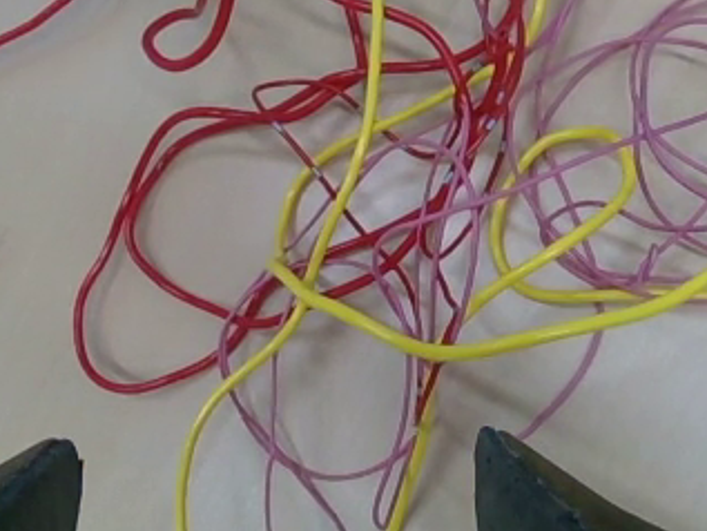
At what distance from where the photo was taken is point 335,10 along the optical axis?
0.250m

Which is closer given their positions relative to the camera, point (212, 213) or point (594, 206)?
point (594, 206)

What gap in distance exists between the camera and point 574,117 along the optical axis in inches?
8.90

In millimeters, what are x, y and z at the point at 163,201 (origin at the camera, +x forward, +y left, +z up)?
(258, 56, 18)

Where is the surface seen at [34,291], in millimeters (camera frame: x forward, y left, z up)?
(269, 99, -8)

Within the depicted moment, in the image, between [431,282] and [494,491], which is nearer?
[494,491]

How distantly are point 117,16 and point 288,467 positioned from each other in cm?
14.5

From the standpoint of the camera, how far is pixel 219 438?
0.244 m

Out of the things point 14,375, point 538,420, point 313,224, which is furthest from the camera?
point 14,375

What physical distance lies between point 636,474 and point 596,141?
81 mm

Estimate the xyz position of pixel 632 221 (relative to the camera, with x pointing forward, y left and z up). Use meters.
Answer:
(0.218, -0.067, 0.010)

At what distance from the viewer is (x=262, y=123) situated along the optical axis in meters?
0.251

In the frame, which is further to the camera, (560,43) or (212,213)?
(212,213)

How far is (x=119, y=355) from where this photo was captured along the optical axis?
0.843 feet

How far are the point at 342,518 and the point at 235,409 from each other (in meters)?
0.043

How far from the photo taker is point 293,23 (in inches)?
9.94

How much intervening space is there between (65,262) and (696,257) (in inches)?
6.98

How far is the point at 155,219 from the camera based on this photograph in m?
0.259

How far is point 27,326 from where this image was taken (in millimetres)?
268

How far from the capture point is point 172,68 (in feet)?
0.851

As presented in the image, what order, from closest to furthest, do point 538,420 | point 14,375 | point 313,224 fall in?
point 538,420 → point 313,224 → point 14,375

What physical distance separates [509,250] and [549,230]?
0.45 inches

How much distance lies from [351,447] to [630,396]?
0.072 meters
